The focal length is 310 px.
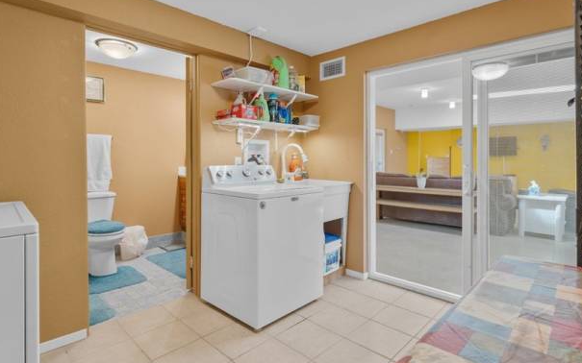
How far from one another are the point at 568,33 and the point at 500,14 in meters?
0.42

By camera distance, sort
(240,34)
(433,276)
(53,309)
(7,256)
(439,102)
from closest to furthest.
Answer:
(7,256) < (53,309) < (240,34) < (433,276) < (439,102)

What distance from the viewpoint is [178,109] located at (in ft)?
13.7

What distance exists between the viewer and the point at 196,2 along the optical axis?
85.3 inches

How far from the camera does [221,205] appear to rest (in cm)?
238

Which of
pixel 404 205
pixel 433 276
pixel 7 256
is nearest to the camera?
pixel 7 256

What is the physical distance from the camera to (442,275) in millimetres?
3155

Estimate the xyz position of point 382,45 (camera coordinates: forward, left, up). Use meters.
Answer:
(2.76, -0.83, 1.24)

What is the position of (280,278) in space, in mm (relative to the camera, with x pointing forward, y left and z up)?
(2276, 77, -696)

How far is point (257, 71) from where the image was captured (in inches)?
102

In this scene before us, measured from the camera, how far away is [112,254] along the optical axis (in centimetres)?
307

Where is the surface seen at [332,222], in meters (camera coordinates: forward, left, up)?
(3.25, -0.43, -0.41)

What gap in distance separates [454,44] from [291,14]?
4.24 feet

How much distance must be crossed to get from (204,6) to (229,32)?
0.37 m

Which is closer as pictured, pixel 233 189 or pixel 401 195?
pixel 233 189

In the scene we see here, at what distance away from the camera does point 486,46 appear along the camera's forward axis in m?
2.26

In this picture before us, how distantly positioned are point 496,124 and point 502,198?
1.84 ft

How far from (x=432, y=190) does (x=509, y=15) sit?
12.2 ft

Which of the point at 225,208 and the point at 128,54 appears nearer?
the point at 225,208

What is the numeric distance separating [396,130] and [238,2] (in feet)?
22.6

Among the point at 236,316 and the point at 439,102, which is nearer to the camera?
the point at 236,316

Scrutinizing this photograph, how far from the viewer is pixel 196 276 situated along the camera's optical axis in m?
2.69

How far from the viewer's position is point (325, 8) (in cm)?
225
